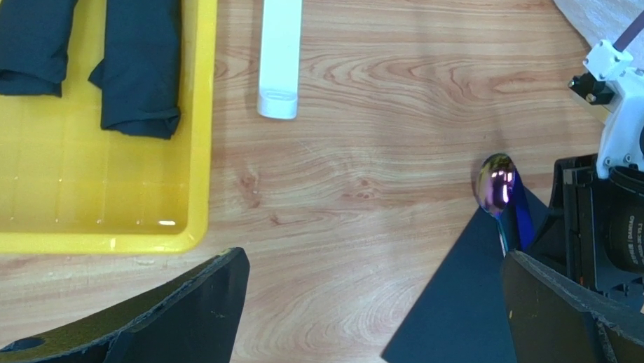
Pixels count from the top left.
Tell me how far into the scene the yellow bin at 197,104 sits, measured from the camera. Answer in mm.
Around 297 millimeters
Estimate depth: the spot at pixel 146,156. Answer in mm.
Around 346 millimeters
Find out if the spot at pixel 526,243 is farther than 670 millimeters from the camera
No
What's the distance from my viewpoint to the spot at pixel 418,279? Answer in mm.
Around 370 millimeters
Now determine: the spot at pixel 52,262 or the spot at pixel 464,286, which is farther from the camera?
The spot at pixel 464,286
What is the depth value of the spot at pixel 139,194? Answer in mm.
Around 340 millimeters
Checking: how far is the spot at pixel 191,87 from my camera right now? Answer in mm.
Around 341 millimeters
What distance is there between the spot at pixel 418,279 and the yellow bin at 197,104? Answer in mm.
Around 215 millimeters
